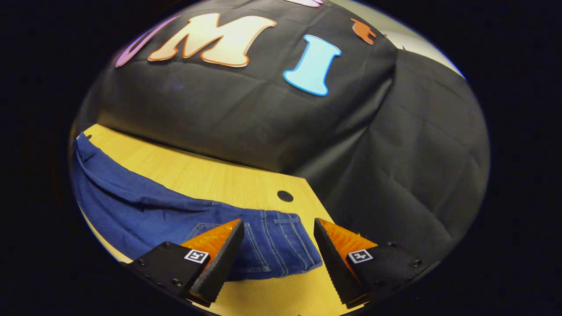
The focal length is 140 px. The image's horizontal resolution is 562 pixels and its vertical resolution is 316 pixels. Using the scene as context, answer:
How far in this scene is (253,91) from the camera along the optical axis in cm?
35.2

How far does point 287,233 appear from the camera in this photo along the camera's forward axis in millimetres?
250

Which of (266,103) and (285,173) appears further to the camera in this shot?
(285,173)

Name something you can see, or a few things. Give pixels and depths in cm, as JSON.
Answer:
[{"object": "wooden worktop", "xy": [206, 175], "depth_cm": 34.9}, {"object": "waist", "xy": [281, 245], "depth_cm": 21.7}]

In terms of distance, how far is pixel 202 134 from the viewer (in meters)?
0.371

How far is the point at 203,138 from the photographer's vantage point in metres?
0.381

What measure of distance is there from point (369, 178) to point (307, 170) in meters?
0.346

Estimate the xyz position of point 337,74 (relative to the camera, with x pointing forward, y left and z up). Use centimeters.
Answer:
(39.9, -21.1, 37.1)

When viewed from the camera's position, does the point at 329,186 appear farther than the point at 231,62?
Yes

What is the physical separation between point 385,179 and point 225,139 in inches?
28.47

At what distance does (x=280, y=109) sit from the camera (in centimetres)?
40.8

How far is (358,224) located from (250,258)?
0.693 m

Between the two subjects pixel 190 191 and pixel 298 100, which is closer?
pixel 190 191

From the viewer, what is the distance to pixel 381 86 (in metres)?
0.494

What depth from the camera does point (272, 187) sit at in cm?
44.6

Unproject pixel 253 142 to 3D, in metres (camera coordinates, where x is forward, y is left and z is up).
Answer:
(0.446, 0.090, 0.068)

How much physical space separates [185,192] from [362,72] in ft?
2.603

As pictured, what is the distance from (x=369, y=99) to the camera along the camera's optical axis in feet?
1.702
